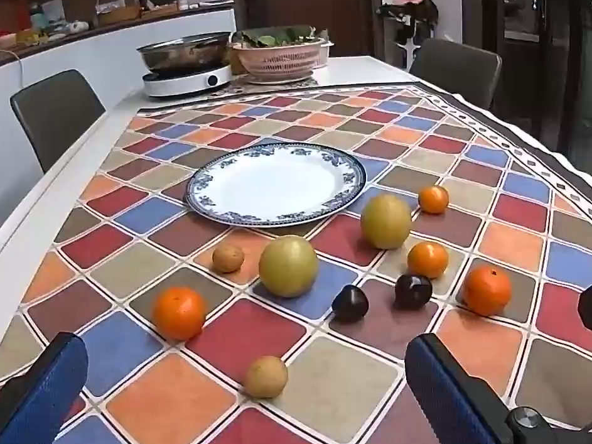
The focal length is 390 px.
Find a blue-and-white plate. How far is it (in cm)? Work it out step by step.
Pixel: (269, 183)
Edges: (188, 188), (365, 180)
Size in pixels = sqrt((365 - 188)^2 + (188 - 180)^2) = 177 px
Physical size ≈ 21.4 cm
Distance = focal length * physical size / size in pixels = 390 * 21.4 / 177 = 47.2 cm
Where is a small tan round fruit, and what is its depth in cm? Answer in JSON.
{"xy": [266, 379], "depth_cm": 22.4}
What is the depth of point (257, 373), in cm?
22.6
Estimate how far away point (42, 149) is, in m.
0.88
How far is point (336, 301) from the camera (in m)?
0.28
